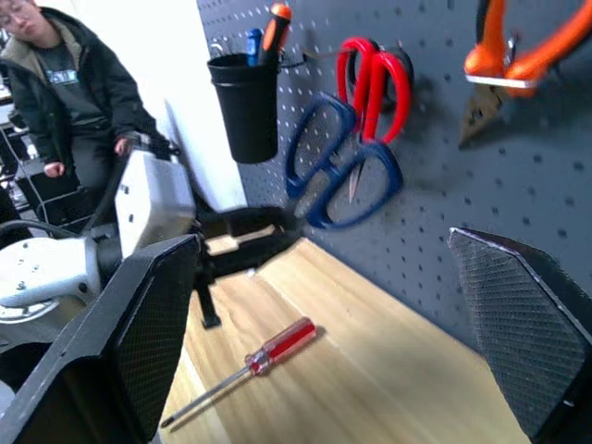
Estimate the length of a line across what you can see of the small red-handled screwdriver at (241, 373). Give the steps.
Actual size ≈ 17.9 cm
Endpoints: (164, 427), (314, 324)
Size in the image = √((314 - 164)² + (427 - 324)²) = 182 px
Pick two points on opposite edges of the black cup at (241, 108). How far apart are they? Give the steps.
Actual size ≈ 6.5 cm
Endpoints: (221, 108), (276, 108)
Size in the image = 276 - 221 = 55 px
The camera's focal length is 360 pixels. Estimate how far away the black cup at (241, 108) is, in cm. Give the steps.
Distance from the camera = focal length × actual size / size in the image = 360 × 6.5 / 55 = 42.5 cm
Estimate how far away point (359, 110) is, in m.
0.31
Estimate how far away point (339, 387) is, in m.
0.35
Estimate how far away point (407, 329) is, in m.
0.39
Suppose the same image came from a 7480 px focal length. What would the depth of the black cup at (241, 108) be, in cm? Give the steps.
Distance from the camera = focal length × actual size / size in the image = 7480 × 6.5 / 55 = 884.0 cm
